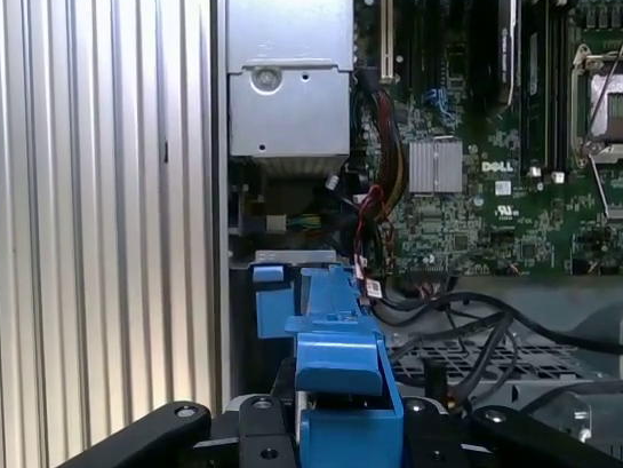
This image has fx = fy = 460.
estimated depth of pixel (144, 347) ... 39.3 cm.
distance between the blue carrier seen at (340, 403) and pixel (177, 76) ... 35.4 cm.
the blue carrier seen at (340, 403) distance from viewpoint ... 11.2 cm.
